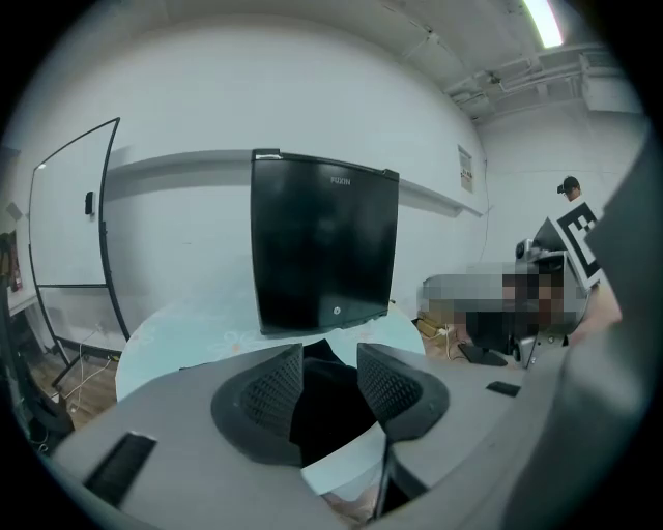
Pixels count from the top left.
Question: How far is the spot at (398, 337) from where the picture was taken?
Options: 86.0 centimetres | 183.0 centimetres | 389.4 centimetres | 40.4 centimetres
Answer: 40.4 centimetres

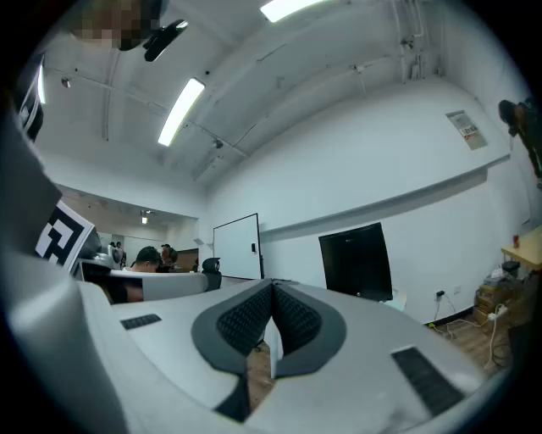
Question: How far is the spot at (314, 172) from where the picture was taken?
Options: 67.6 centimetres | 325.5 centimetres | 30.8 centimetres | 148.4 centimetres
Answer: 148.4 centimetres

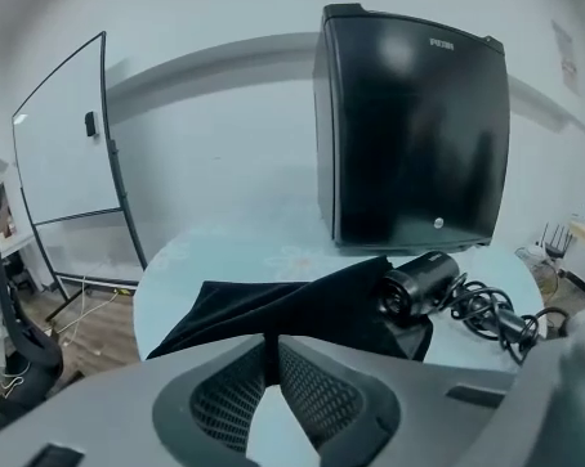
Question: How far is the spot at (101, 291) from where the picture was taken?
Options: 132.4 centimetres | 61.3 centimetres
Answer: 132.4 centimetres

